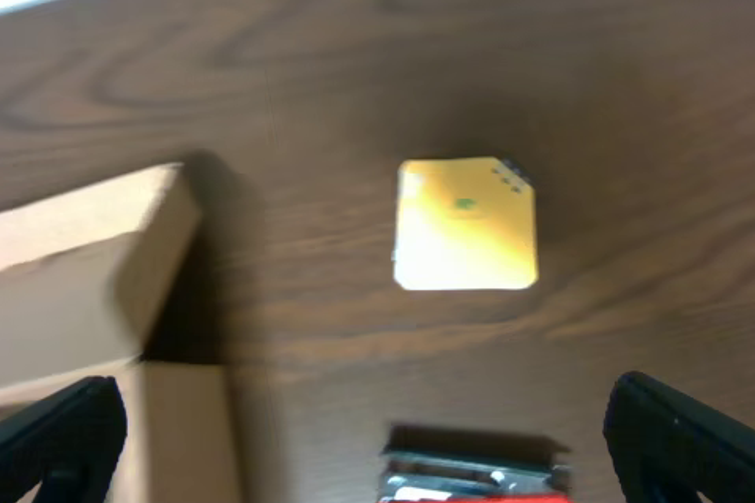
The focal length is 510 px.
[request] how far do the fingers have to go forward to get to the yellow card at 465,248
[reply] 20.4 centimetres.
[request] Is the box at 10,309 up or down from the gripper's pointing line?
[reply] Down.
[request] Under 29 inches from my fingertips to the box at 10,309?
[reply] Yes.
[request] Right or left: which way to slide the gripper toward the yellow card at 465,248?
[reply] Right.
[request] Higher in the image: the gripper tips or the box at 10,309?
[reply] The box at 10,309.
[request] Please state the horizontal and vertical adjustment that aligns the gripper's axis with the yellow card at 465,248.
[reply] 6.2 centimetres right and 6.8 centimetres down.
